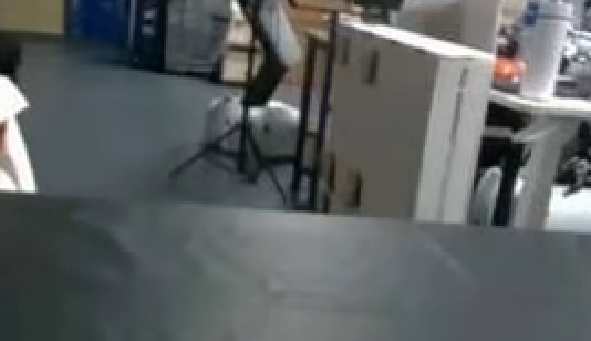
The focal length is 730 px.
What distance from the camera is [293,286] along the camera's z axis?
51.1 cm

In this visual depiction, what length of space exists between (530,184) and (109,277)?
136.6 cm

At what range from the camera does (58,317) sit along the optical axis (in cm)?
42.6

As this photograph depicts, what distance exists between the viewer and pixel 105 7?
7.286 meters

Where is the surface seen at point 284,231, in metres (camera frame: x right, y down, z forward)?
(-0.010, 0.052, 0.616)

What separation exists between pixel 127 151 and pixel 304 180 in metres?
0.958

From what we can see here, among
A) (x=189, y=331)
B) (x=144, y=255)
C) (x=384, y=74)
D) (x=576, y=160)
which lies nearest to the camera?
(x=189, y=331)

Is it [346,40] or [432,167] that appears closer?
[432,167]

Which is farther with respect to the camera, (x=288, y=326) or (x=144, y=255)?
(x=144, y=255)

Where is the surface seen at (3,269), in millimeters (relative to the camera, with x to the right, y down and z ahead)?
(-199, 67, 478)

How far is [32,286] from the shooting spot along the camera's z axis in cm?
45.9

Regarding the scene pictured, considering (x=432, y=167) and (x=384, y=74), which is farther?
(x=384, y=74)

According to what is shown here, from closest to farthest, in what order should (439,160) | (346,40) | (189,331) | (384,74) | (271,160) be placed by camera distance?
(189,331) → (439,160) → (384,74) → (346,40) → (271,160)

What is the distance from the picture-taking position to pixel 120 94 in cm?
511.7

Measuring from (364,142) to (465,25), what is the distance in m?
1.036

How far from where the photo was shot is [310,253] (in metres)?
0.575

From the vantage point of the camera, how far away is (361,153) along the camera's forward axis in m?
1.759

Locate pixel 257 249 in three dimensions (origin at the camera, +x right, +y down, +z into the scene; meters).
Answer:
(-0.030, 0.062, 0.571)

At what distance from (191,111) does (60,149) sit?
4.280 ft

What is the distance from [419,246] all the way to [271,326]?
8.32 inches

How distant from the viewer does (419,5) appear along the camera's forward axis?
295.0 cm

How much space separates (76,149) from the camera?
3707mm

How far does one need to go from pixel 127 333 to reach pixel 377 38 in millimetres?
1360
